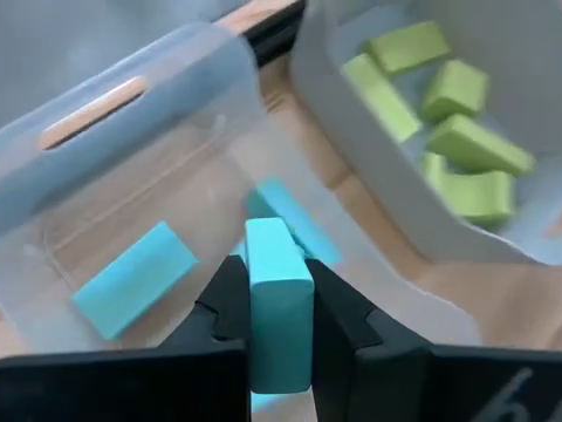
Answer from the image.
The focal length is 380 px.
the blue bin located at column 13, row 176 camera range (inches): 6.1
the spot at pixel column 234, row 40 vs the light blue block located at column 279, row 307 nearer: light blue block located at column 279, row 307
distance the spot at pixel column 436, row 264 to the blue bin located at column 13, row 176 (inches): 9.9
estimated depth of the spot at pixel column 93, row 401 (inches): 1.3
the spot at pixel column 436, row 264 depth (inches): 10.4
line length the spot at pixel column 374, row 319 to the light blue block located at column 279, row 307 (inches): 0.7
shallower of the spot at pixel column 471, row 145 and the spot at pixel column 83, row 276: spot at pixel column 83, row 276
camera proximity the spot at pixel column 552, row 40 vs the spot at pixel column 374, row 319: spot at pixel column 374, row 319
